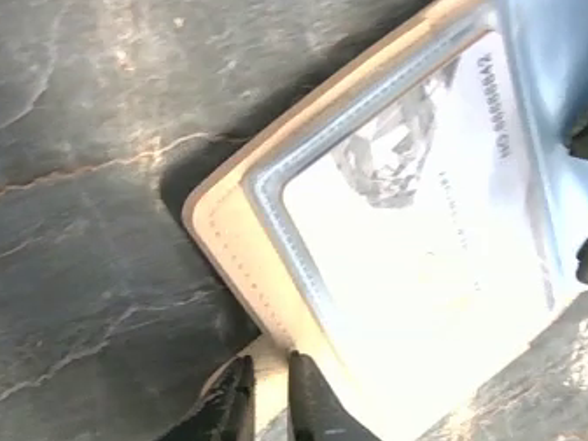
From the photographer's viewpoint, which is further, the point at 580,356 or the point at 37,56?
the point at 580,356

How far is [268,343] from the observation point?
0.147 meters

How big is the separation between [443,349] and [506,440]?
0.069m

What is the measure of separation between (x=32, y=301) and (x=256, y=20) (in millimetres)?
63

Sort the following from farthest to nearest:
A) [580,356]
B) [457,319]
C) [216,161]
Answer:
[580,356] → [457,319] → [216,161]

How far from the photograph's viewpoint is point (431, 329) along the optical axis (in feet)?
0.542

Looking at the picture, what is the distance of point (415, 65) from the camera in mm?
137

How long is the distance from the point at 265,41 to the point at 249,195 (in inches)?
1.07

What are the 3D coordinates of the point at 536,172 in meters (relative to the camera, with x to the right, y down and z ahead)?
(0.057, -0.011, 0.166)

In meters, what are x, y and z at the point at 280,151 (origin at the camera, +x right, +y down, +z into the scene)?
(-0.002, -0.012, 0.128)

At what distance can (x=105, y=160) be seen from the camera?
116 mm

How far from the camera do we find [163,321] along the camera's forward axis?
13.4 centimetres

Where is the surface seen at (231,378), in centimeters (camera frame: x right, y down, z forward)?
(-1.2, 3.0, 12.7)

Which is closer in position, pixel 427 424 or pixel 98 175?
pixel 98 175

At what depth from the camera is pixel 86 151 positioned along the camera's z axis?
0.374ft

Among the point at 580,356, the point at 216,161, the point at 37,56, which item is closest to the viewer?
the point at 37,56

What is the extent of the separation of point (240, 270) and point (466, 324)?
68mm

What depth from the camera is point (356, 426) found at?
0.101m

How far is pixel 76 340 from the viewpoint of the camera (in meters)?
0.126

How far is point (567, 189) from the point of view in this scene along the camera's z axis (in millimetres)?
174

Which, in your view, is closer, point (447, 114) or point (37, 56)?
point (37, 56)

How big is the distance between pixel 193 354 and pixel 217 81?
0.056 m

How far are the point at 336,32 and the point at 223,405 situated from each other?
0.070m
